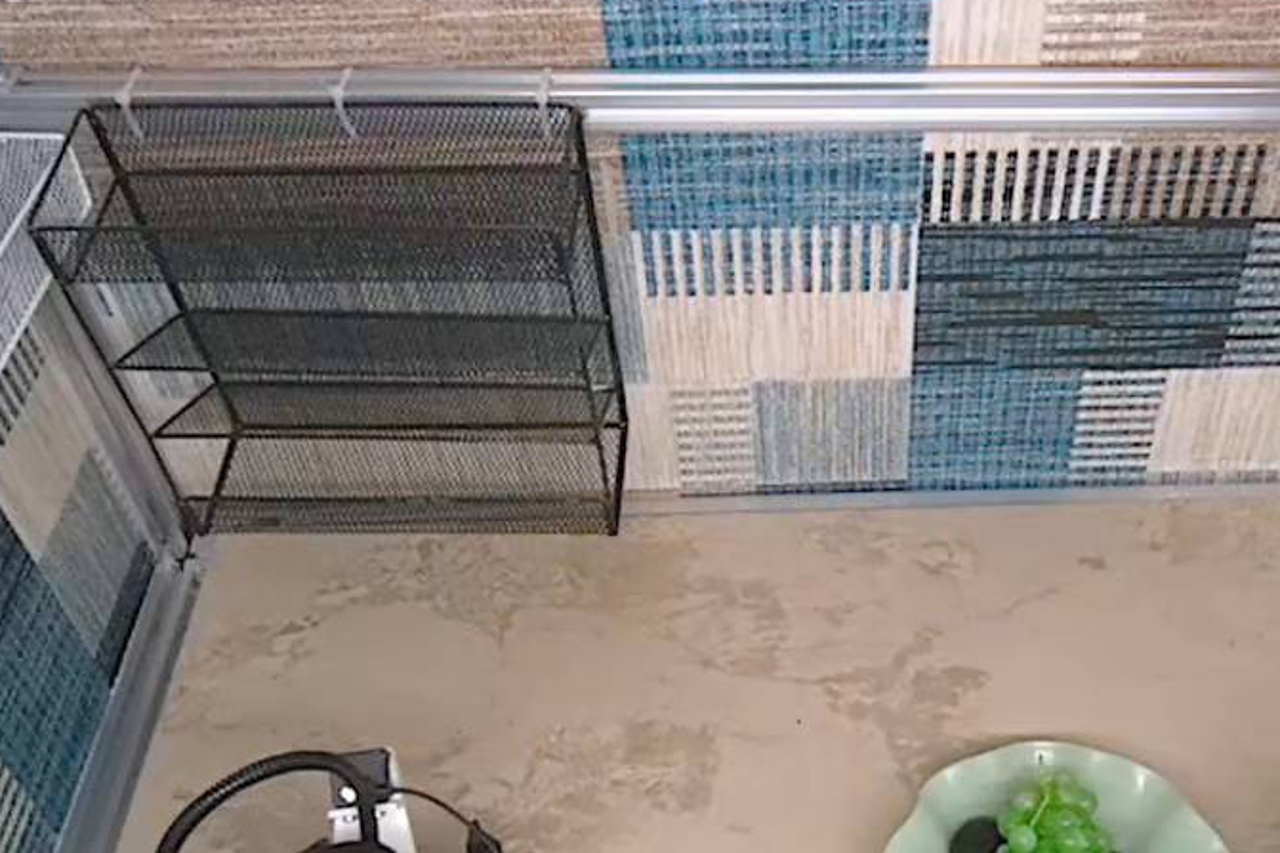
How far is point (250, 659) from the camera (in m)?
1.143
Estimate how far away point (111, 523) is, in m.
1.192
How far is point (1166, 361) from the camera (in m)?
1.182
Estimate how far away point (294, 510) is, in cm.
124.9
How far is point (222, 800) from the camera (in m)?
0.712
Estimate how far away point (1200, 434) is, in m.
1.235
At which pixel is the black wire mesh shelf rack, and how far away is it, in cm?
(325, 317), 112.3 cm
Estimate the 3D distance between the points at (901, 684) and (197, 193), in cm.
62.6
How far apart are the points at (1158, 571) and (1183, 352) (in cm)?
17.9
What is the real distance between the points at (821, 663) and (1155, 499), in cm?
34.2
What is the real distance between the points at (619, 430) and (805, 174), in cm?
26.2
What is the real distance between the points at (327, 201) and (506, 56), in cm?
18.5
